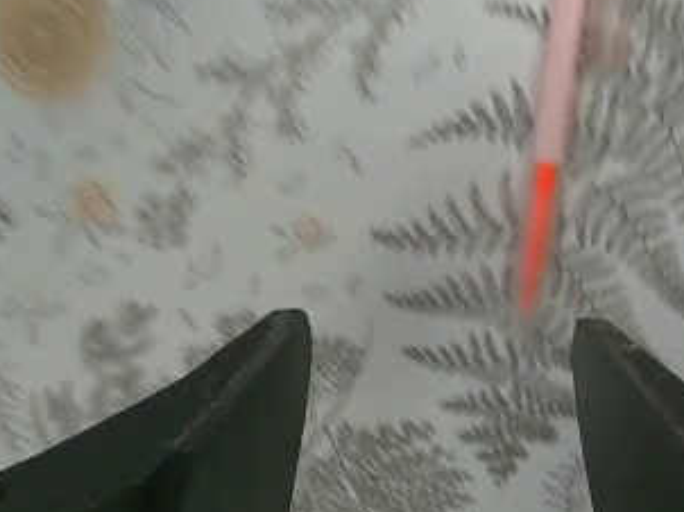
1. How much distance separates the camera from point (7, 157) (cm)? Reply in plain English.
27.6 cm from the camera.
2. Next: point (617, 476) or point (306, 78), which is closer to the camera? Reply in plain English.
Point (617, 476) is closer.
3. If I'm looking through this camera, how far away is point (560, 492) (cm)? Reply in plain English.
Roughly 27.3 cm.
